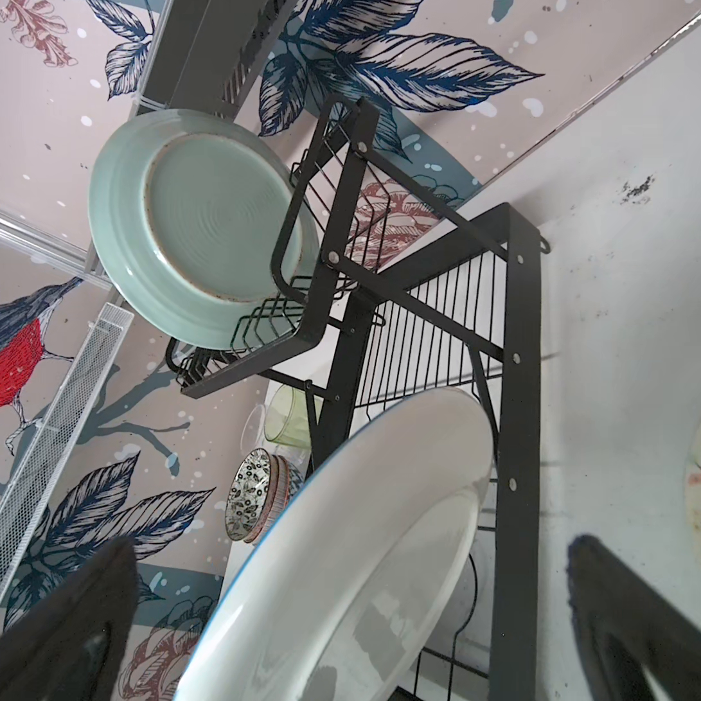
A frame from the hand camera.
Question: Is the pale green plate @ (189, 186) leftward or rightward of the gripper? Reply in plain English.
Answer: To line up with the pale green plate @ (189, 186), the gripper must shift left.

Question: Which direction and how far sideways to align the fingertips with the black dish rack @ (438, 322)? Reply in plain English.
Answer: The lateral offset of the black dish rack from the gripper fingertips is 6.8 centimeters to the right.

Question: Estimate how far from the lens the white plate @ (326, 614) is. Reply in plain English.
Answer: The depth of the white plate @ (326, 614) is 15.2 centimeters.

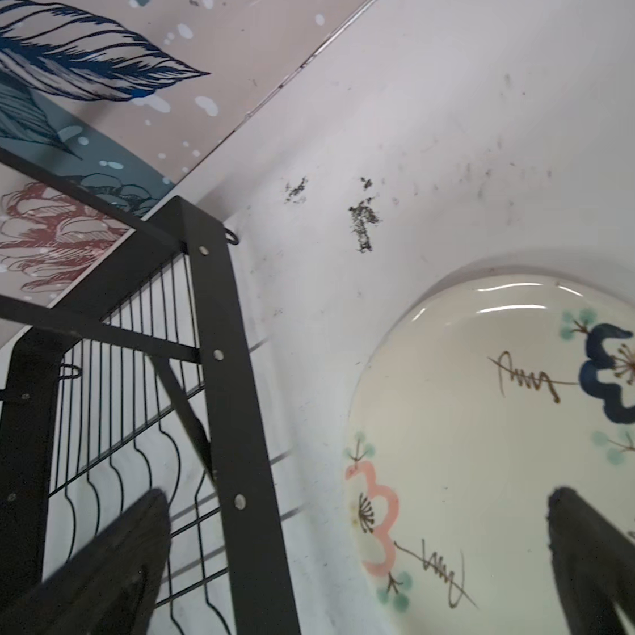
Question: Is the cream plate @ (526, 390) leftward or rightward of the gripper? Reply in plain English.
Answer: To line up with the cream plate @ (526, 390), the gripper must shift right.

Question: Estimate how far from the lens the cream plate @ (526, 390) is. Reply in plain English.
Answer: The depth of the cream plate @ (526, 390) is 21.3 centimeters.

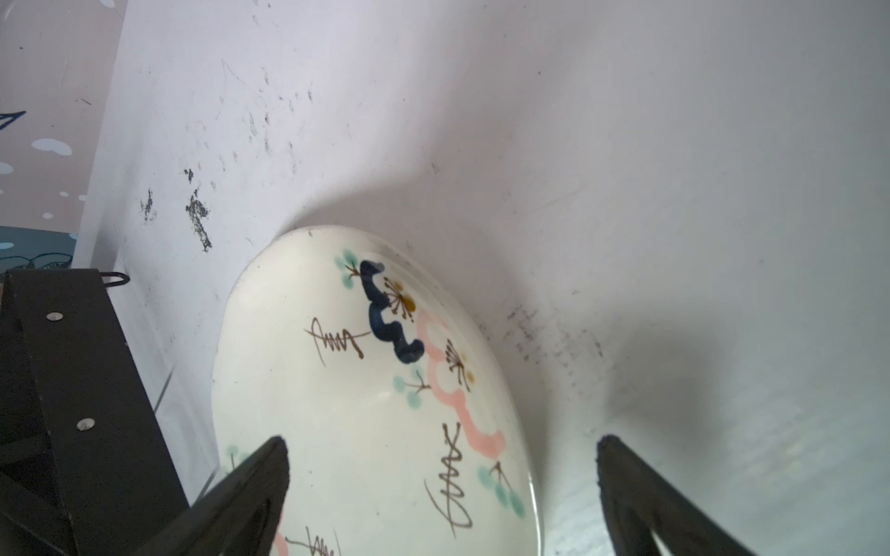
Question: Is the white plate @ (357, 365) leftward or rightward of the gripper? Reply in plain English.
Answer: To line up with the white plate, the gripper must shift left.

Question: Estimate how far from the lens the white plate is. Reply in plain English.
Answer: The depth of the white plate is 15.1 centimeters.

